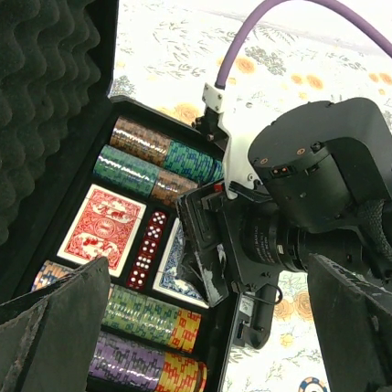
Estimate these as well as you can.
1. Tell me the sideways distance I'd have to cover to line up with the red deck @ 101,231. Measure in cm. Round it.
left 11
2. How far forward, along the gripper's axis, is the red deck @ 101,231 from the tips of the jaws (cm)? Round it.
16
